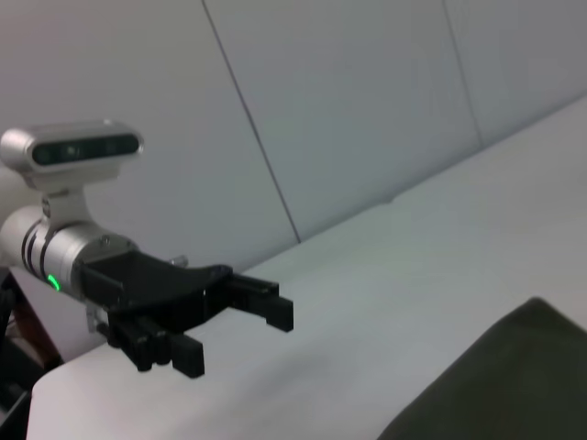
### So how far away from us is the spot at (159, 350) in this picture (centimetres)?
32.8 centimetres from the camera.

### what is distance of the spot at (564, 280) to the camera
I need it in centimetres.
It's 51.8 centimetres away.

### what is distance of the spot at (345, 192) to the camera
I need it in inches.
36.4 inches, roughly.

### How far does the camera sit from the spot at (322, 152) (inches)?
Depth: 35.3 inches.

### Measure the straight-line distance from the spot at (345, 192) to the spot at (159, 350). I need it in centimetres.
Approximately 63.0 centimetres.

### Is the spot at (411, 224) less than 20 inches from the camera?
nope

